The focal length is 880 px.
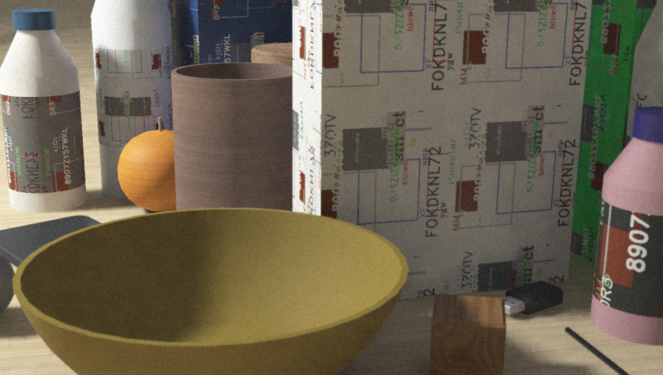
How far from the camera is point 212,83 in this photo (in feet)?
1.741

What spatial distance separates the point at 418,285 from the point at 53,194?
0.299 m

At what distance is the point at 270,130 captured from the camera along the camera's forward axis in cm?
54.4

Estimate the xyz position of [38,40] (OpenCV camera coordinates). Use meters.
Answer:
(-0.208, -0.105, 0.623)

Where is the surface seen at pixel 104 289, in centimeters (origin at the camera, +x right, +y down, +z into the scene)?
(-11.1, 5.0, 42.7)

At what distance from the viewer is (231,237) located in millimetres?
465

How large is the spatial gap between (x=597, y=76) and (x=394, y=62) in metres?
0.152

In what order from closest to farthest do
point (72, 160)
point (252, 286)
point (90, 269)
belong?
point (90, 269) → point (252, 286) → point (72, 160)

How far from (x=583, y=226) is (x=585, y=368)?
16.2cm

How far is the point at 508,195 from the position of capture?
49.0 centimetres

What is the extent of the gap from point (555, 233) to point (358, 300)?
148 millimetres

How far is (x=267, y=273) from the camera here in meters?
0.457

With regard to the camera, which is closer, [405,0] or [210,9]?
[405,0]

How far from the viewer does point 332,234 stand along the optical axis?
17.61 inches

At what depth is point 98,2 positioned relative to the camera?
0.656 m

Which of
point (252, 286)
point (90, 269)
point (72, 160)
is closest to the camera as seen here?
point (90, 269)

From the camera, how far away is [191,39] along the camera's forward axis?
677 millimetres

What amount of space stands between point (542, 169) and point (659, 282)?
9.5 centimetres

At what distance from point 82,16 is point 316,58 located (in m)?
2.168

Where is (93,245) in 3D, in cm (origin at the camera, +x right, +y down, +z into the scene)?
(-11.7, 2.9, 43.1)

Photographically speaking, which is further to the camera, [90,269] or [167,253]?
[167,253]

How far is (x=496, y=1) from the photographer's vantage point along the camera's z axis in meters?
0.458
